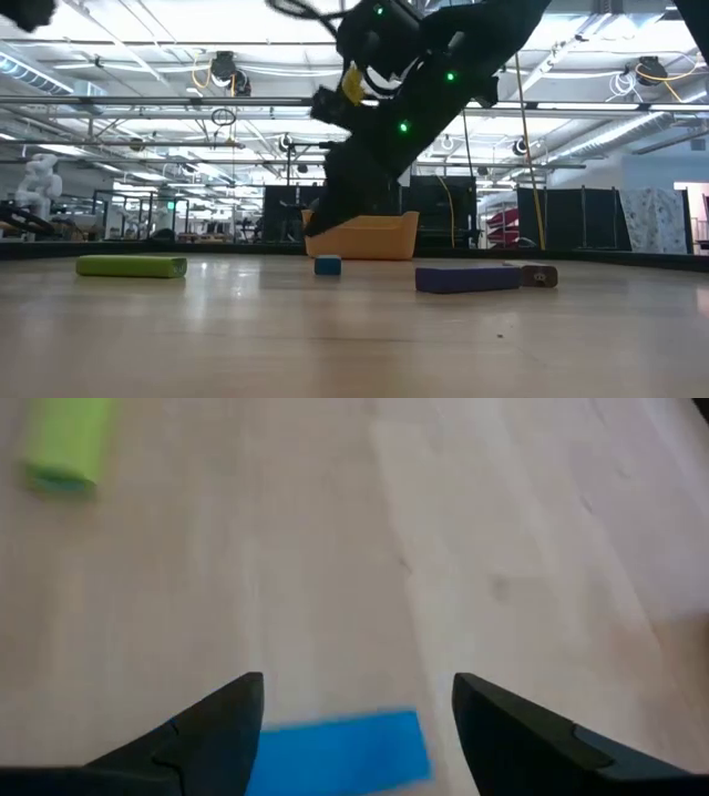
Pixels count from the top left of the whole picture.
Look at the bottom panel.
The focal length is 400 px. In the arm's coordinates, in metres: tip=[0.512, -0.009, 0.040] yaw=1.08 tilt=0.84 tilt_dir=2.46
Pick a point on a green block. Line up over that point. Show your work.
Green block: at (67, 443)
Where the gripper would land: (326, 720)
Offset right in the image: about -0.104 m
Offset up in the image: about 0.093 m
Image right, in the arm's axes = (cos(yaw), sin(yaw)) = (cos(1.08), sin(1.08)) = (0.471, 0.882)
Image up, in the arm's axes = (-sin(yaw), cos(yaw)) = (-0.882, 0.471)
Move = offset right * image right + offset up * image up = -0.104 * (0.471, 0.882) + 0.093 * (-0.882, 0.471) = (-0.131, -0.048) m
Goal = tip + move = (0.512, -0.009) + (-0.131, -0.048) = (0.381, -0.057) m
Distance to move = sqrt((-0.131)^2 + (-0.048)^2) = 0.140 m
Already lined up (within 0.02 m)? 0.140 >= 0.02, so no
